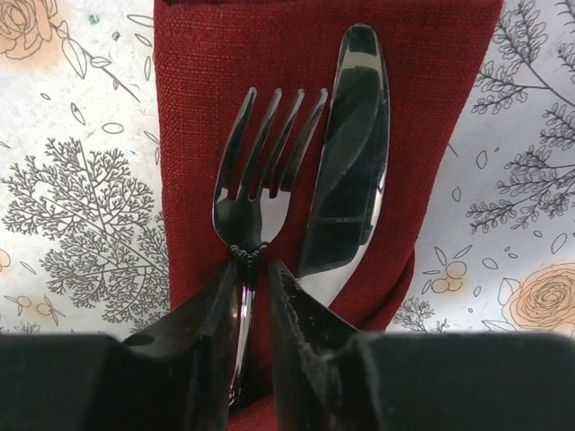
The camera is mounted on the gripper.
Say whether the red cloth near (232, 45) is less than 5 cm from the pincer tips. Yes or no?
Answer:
No.
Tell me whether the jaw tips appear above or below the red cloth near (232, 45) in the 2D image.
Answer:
Below.
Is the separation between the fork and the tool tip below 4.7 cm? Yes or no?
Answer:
Yes.
